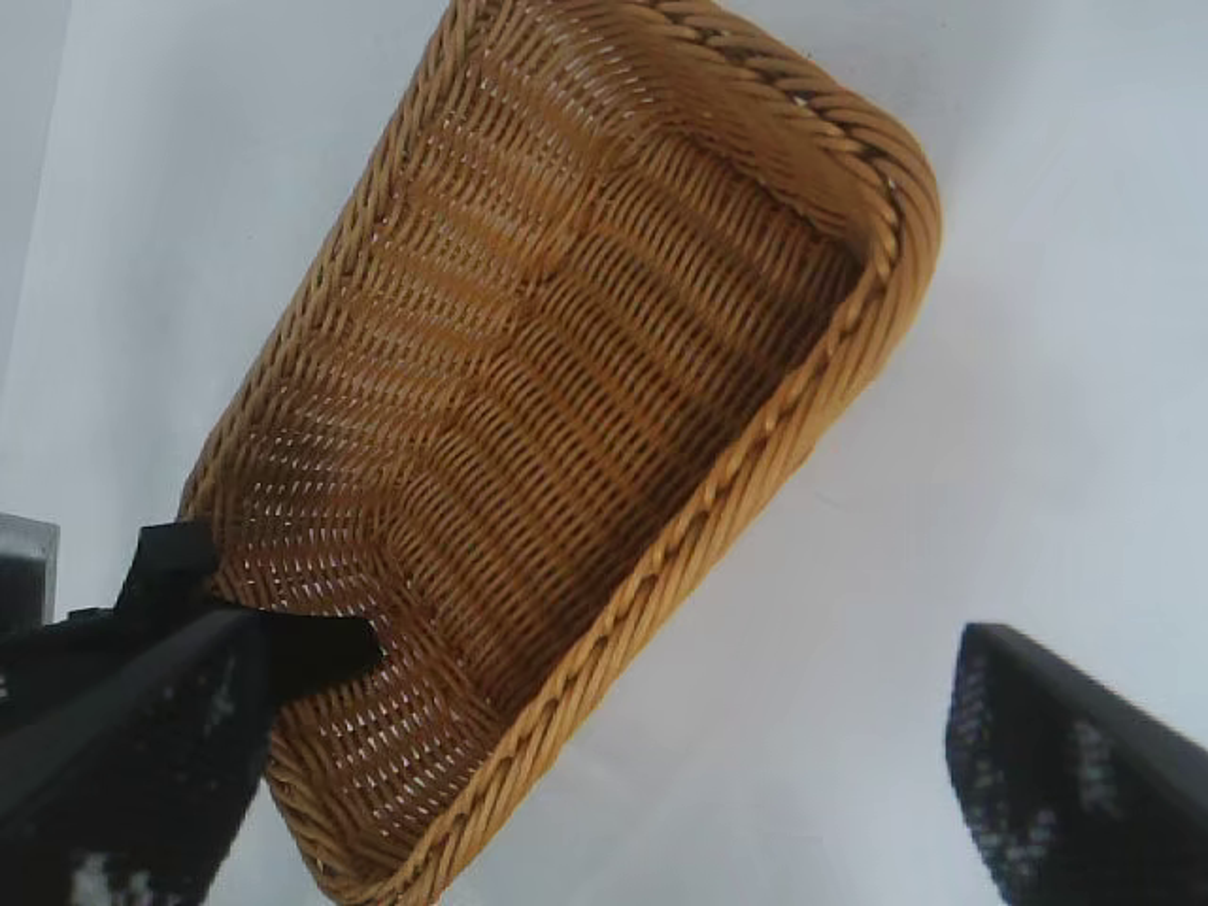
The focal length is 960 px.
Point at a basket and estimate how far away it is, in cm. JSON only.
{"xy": [584, 435], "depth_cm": 36.4}
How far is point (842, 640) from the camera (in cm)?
30.1
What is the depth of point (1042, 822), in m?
0.101
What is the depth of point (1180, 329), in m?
0.259
